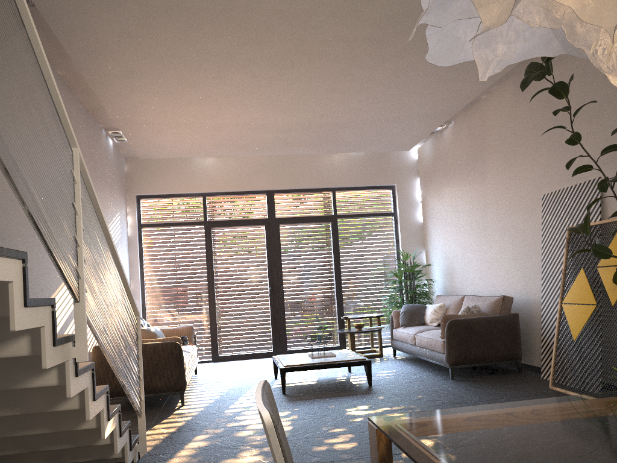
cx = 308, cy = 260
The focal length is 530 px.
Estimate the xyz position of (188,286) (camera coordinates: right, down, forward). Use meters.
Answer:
(-2.06, 0.44, 9.16)

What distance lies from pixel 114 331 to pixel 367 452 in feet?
6.17

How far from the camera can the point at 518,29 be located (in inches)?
52.9

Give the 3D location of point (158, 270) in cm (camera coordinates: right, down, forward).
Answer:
(-257, 16, 911)

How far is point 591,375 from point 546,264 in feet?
4.74

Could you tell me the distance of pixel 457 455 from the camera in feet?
4.43

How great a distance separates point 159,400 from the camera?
607 cm

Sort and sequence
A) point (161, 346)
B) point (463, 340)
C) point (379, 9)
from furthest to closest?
point (463, 340), point (161, 346), point (379, 9)

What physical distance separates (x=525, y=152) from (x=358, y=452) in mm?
4250

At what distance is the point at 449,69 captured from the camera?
5.80 m

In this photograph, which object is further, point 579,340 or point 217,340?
point 217,340

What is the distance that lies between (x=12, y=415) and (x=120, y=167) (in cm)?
653

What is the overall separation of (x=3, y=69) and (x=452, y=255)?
7.52 m

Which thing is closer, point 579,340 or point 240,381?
point 579,340

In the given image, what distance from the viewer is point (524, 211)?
6.35 m

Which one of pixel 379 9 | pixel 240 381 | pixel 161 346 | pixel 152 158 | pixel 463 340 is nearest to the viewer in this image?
pixel 379 9

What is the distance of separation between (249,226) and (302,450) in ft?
19.6

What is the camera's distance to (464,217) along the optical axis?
7.95 metres

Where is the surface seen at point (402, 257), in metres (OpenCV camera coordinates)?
(1.57, -0.06, 8.86)

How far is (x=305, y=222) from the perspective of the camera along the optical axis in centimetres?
944

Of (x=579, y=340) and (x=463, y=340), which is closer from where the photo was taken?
(x=579, y=340)

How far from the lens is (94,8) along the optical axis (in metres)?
4.12

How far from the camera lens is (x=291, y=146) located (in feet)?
28.0
